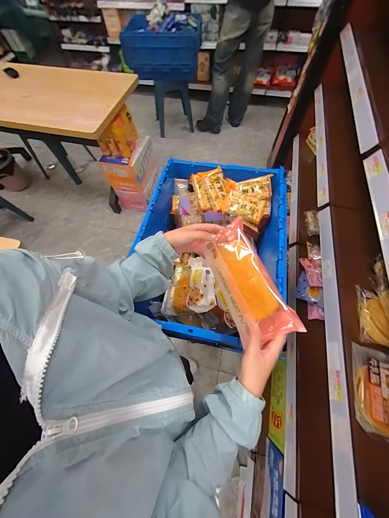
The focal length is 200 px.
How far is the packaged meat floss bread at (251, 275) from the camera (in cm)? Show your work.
Edges: (212, 234), (274, 338)
True size ≈ 23.8 cm
Size in pixels = √((274 - 212)² + (338 - 234)²) = 121 px
Depth = focal length × true size / size in pixels = 200 × 23.8 / 121 = 39.3 cm
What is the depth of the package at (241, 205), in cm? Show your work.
Edges: (226, 200), (263, 214)
True size ≈ 13.0 cm
Size in pixels = √((263 - 226)² + (214 - 200)²) = 40 px
Depth = focal length × true size / size in pixels = 200 × 13.0 / 40 = 65.0 cm
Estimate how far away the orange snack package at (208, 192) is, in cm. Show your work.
Edges: (204, 171), (216, 212)
True size ≈ 14.2 cm
Size in pixels = √((216 - 204)² + (212 - 171)²) = 43 px
Depth = focal length × true size / size in pixels = 200 × 14.2 / 43 = 66.0 cm
